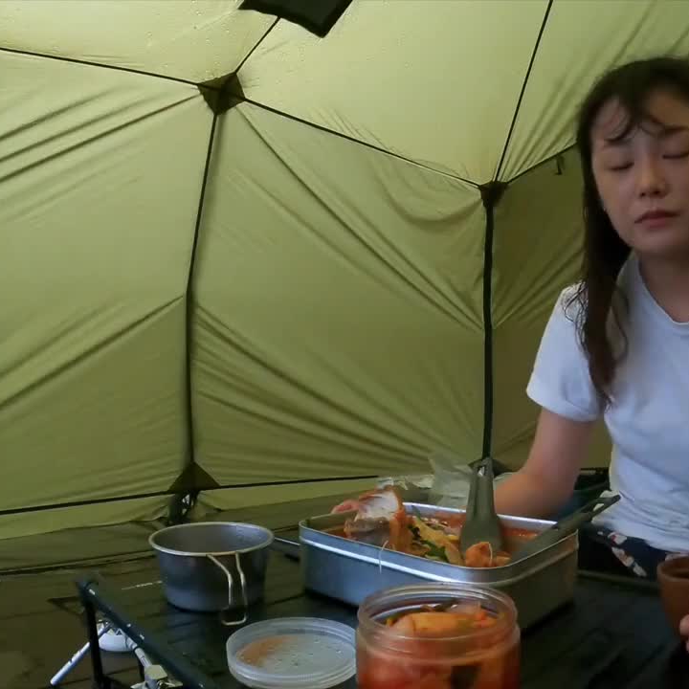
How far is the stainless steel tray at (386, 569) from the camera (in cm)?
78.9
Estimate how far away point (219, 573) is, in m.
0.801
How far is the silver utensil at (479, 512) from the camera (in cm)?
87.9
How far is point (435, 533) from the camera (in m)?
0.848
